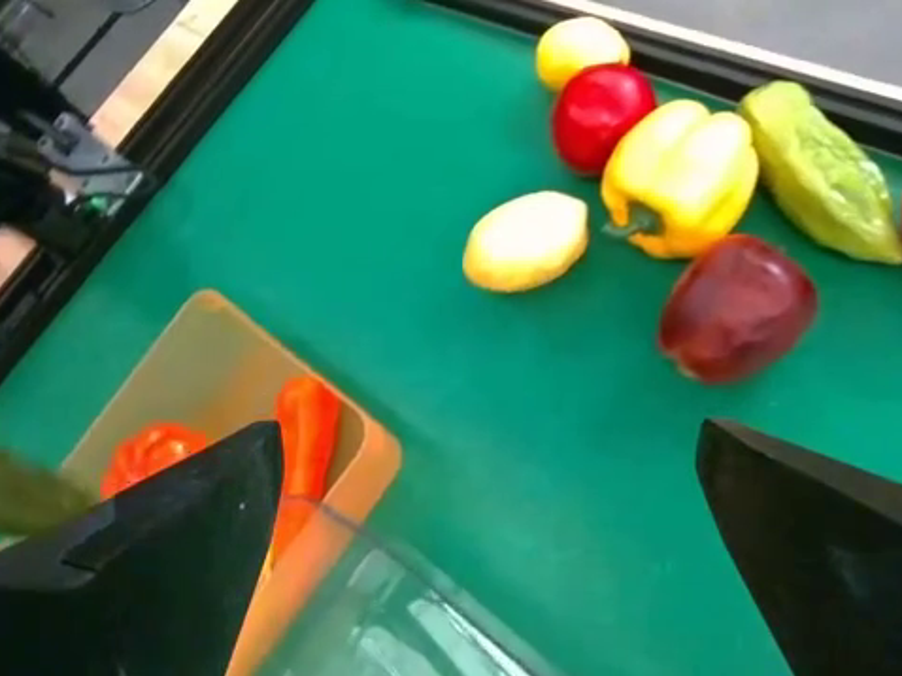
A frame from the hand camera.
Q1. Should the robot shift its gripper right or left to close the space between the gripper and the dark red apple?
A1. right

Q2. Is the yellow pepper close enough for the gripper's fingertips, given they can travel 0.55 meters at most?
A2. yes

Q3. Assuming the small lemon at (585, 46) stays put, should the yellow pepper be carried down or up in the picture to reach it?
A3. up

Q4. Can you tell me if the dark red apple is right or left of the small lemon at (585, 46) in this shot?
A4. right

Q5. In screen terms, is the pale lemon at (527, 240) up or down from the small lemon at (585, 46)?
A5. down

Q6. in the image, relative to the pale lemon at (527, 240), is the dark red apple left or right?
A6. right

